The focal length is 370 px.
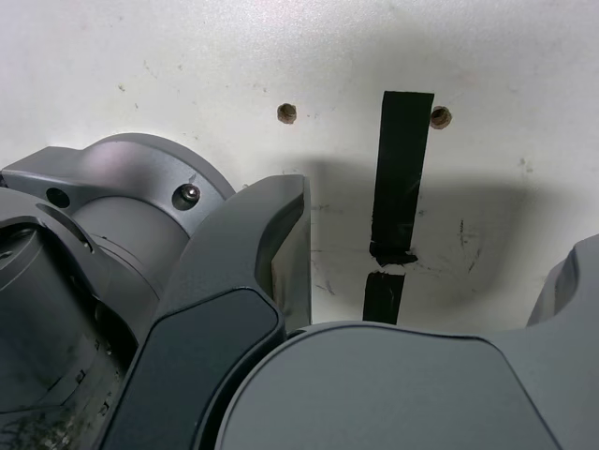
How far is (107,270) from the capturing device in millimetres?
125

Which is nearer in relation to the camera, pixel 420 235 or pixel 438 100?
pixel 438 100

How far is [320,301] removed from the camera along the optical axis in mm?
213

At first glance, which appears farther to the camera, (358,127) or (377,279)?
(377,279)

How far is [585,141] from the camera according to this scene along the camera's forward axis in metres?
0.141

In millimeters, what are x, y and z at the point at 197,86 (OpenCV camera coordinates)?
(-43, -60, 157)

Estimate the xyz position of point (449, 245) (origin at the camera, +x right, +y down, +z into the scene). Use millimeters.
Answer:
(75, 10, 178)

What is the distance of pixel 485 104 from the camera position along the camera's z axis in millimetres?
140

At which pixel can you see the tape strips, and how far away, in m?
(398, 187), 0.166 m

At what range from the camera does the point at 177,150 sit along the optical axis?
0.552 ft

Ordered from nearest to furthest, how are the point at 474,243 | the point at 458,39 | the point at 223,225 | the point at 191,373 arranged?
the point at 191,373, the point at 223,225, the point at 458,39, the point at 474,243

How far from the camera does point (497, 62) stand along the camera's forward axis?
0.431 ft

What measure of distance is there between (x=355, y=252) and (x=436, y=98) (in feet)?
0.272

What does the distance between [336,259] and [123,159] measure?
0.375ft

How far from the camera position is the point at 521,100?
137 millimetres

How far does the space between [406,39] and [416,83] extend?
16 mm

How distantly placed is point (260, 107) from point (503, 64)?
0.094 meters

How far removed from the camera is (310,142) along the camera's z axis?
162mm
